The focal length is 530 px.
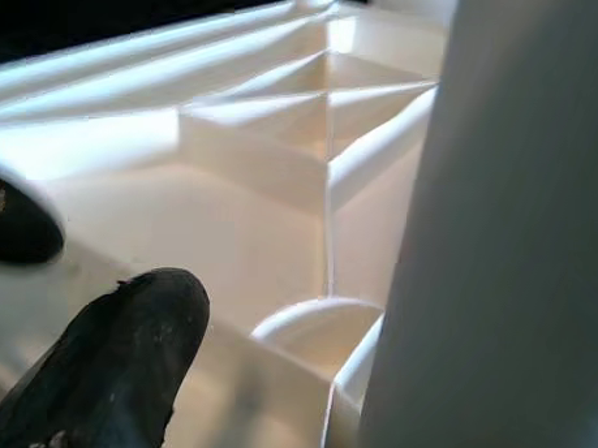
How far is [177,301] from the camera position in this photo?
87 millimetres

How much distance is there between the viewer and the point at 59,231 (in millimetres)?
127

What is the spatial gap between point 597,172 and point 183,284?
0.219ft

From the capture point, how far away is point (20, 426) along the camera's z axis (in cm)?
6.1

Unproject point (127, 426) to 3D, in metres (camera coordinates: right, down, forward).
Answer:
(-0.021, 0.025, 0.065)

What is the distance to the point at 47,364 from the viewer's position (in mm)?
69

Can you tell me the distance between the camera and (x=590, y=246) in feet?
0.193

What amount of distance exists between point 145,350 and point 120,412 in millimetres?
10

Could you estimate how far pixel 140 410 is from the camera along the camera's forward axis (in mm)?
68

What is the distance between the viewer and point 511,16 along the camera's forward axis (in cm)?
5.6

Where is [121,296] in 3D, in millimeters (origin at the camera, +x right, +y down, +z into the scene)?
(-28, 11, 83)

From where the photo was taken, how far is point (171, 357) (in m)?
0.078

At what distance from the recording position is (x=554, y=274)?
6.1 cm

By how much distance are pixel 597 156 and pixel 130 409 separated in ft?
0.200

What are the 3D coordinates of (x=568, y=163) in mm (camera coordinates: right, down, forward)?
(27, -6, 52)
